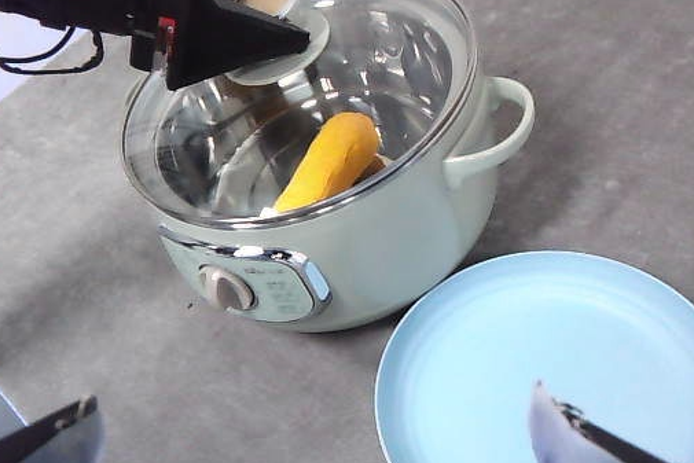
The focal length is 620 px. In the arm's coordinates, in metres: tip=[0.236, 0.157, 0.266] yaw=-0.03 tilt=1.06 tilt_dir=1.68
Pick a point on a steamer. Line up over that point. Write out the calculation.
Steamer: at (338, 254)
Going straight down, the gripper lands: below the picture
Offset right in the picture ≈ -0.025 m
Offset up in the picture ≈ 0.180 m
Picture right, in the arm's axes = (cos(yaw), sin(yaw)) = (cos(-0.03), sin(-0.03)) = (1.000, -0.030)
Picture up, in the arm's axes = (-sin(yaw), cos(yaw)) = (0.030, 1.000)
Move = offset right × picture right + offset up × picture up = -0.025 × (1.000, -0.030) + 0.180 × (0.030, 1.000) = (-0.020, 0.181) m
Target = tip + move = (0.236, 0.157) + (-0.020, 0.181) = (0.216, 0.338) m
Distance to move = √((-0.020)² + 0.181²) = 0.182 m
Lined up already (within 0.02 m)? 0.182 ≥ 0.02, so no
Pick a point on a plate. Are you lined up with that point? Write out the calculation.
Plate: at (503, 364)
Going straight down, the gripper lands: below the picture
Offset right in the picture ≈ 0.063 m
Offset up in the picture ≈ 0.149 m
Picture right, in the arm's axes = (cos(yaw), sin(yaw)) = (cos(-0.03), sin(-0.03)) = (1.000, -0.030)
Picture up, in the arm's axes = (-sin(yaw), cos(yaw)) = (0.030, 1.000)
Move = offset right × picture right + offset up × picture up = 0.063 × (1.000, -0.030) + 0.149 × (0.030, 1.000) = (0.067, 0.147) m
Target = tip + move = (0.236, 0.157) + (0.067, 0.147) = (0.303, 0.304) m
Distance to move = √(0.067² + 0.147²) = 0.162 m
Lined up (within 0.02 m)? 0.162 ≥ 0.02, so no
